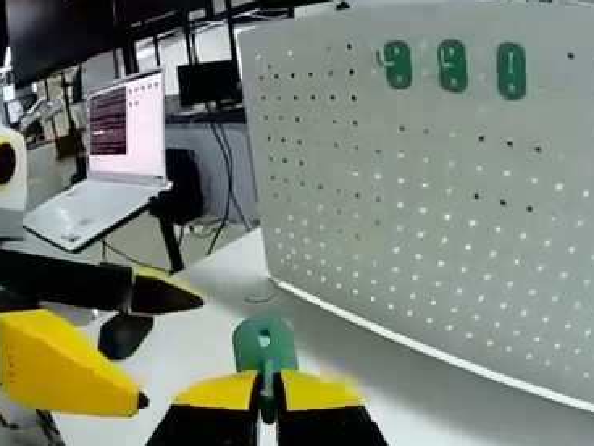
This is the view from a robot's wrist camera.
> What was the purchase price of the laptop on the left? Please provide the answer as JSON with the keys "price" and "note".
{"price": null, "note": "The purchase price cannot be determined from the photo."}
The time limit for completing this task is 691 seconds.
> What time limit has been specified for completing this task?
691 seconds
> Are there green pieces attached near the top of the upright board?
Yes, there are.
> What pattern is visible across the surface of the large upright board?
Rows of small holes
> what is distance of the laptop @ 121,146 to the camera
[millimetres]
roughly 694 mm
